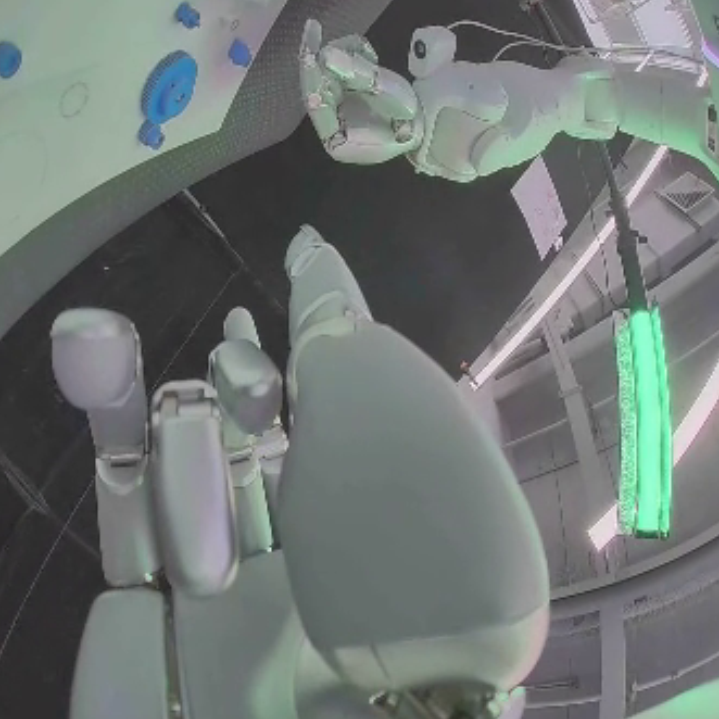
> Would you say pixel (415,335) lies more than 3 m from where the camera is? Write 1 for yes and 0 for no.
0
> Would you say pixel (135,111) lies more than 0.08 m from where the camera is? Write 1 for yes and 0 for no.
1
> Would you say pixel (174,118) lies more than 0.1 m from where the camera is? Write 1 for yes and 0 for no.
1
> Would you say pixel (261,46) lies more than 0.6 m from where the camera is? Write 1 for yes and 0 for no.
0
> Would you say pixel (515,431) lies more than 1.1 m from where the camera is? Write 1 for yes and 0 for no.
1
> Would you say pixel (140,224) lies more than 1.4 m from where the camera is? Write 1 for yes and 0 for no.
0
